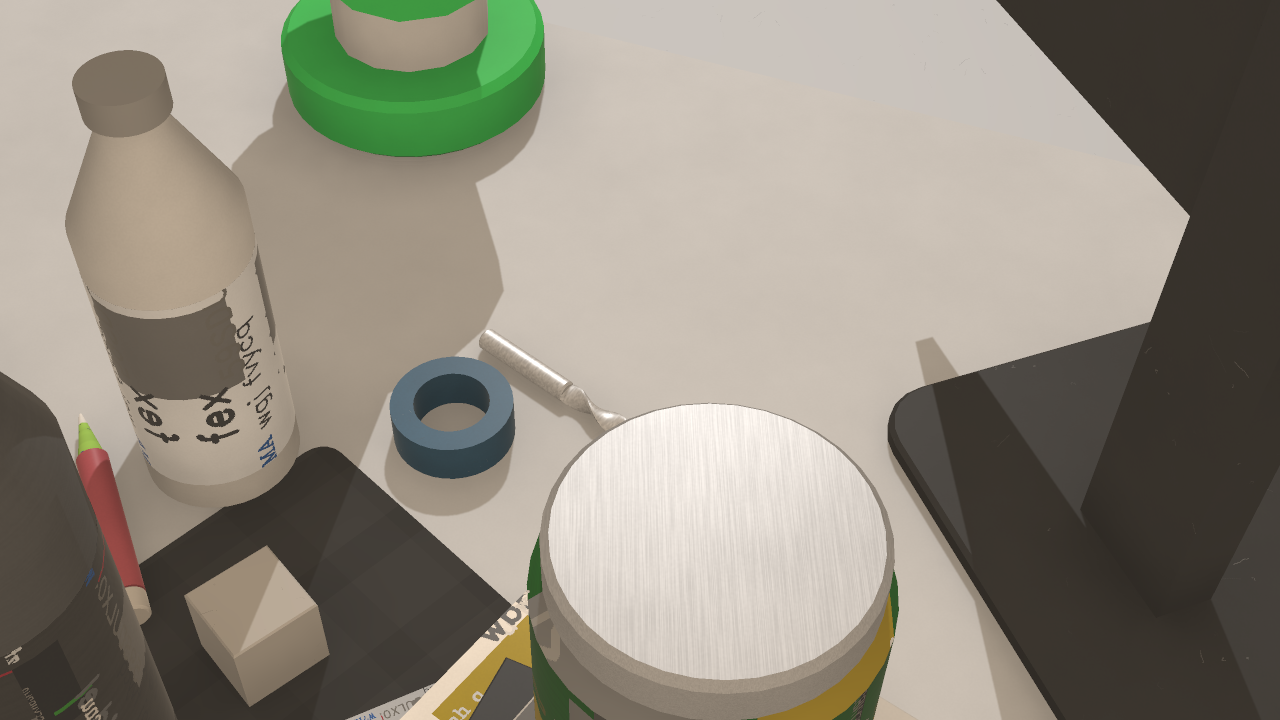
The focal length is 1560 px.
(1) Estimate depth: the cube at 258,625. Use centimetres. Leave out the unit.
Solution: 55.8
(2) From this vantage point, how far off is the jar at 711,575? Use centimetres. Leave out the unit.
Solution: 33.4
(3) Compute the depth of the point at 174,397 in camera coordinates. Use centimetres. Leave out the unit.
Solution: 58.5
(4) Please tell me whether the bottle at 178,291 or the point at 252,178 is farther from the camera.
Solution: point at 252,178
(5) Is the point at 1055,483 more in the foreground than the point at 188,223? Write 1 for yes and 0 for no.
Solution: 0
(6) depth from camera for the point at 117,562
Use centimetres. Leave out the unit.
Solution: 60.2
(7) closer to camera: the point at 437,622 or the point at 807,239?
Solution: point at 437,622
